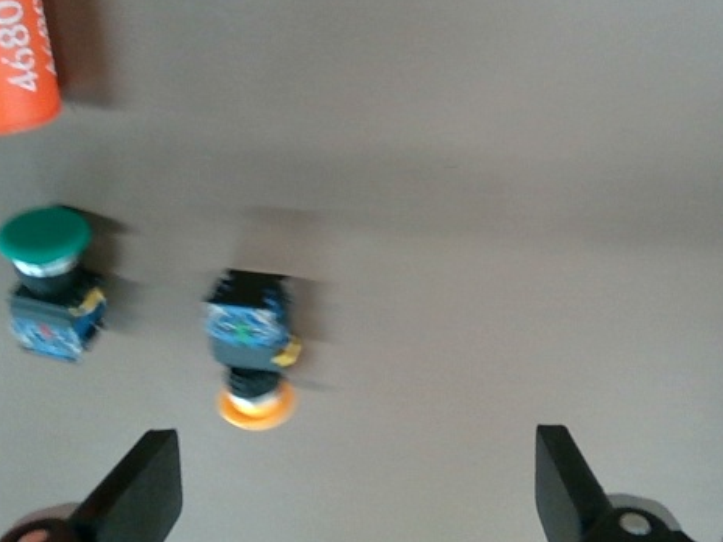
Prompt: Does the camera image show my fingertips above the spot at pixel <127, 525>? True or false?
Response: True

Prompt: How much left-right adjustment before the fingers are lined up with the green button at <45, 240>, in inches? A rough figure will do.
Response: 6 left

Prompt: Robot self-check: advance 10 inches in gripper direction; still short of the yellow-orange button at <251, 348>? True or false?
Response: False

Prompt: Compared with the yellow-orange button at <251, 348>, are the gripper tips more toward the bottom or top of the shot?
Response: Bottom

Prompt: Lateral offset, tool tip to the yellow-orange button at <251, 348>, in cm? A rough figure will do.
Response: 6 left

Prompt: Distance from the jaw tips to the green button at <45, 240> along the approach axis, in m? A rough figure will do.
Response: 0.12

